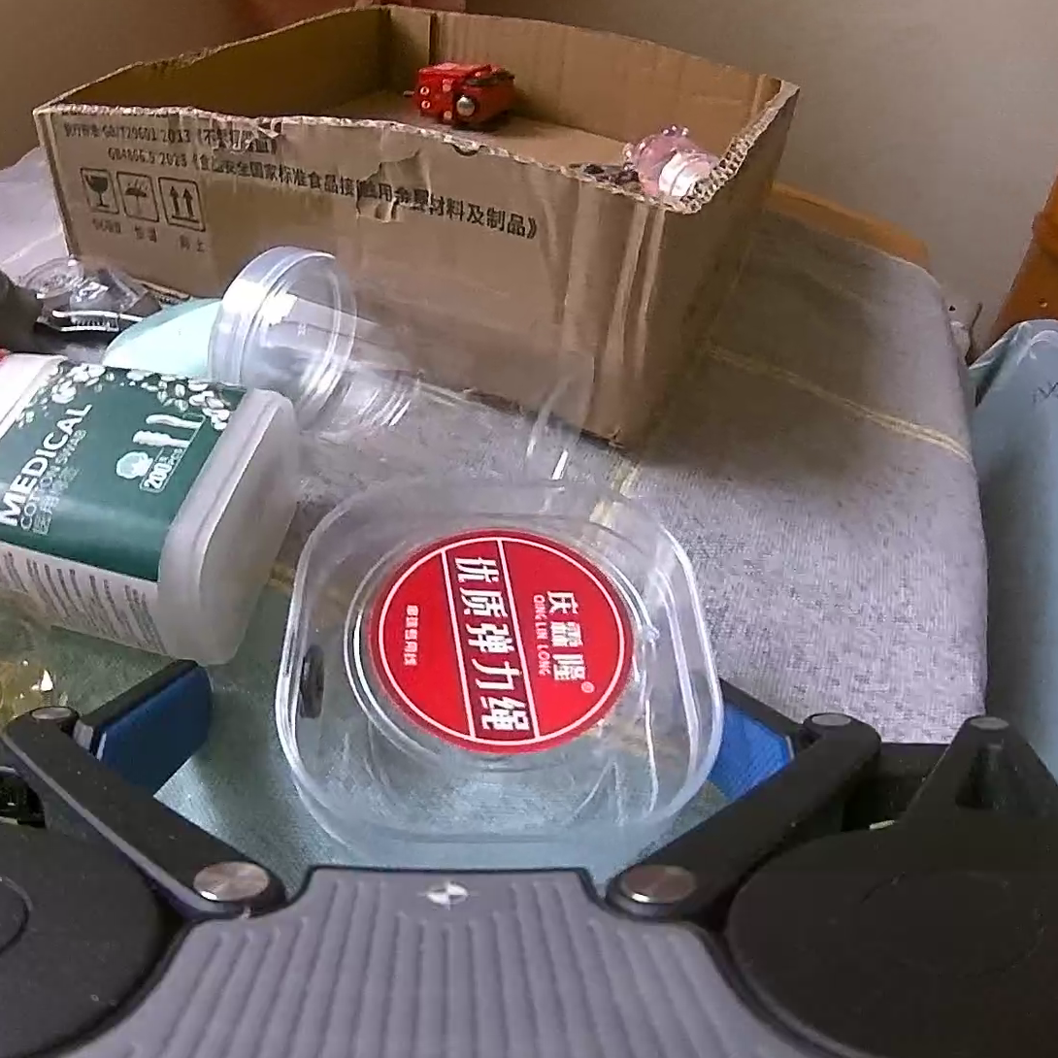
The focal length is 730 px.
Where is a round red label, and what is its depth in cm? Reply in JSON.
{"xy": [501, 638], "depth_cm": 11.9}
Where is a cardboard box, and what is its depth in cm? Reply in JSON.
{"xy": [188, 165], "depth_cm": 20.7}
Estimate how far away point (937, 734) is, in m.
0.143
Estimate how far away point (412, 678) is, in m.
0.113
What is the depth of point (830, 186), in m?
0.742
